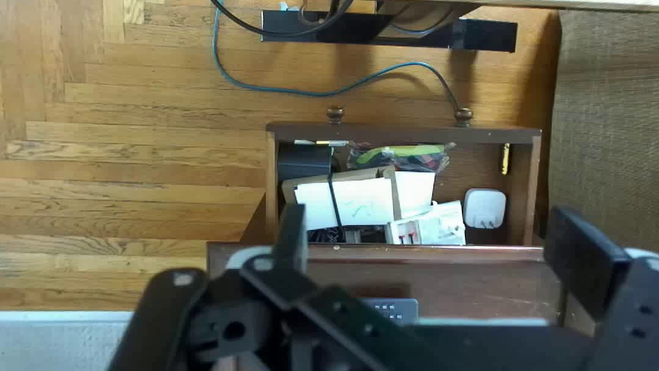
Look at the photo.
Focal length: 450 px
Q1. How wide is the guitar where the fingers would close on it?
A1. I don't see the guitar anywhere in the frame.

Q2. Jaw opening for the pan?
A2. No pan in view, so I can't say.

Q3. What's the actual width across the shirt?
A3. I'd need a view that shows the shirt, and this one doesn't.

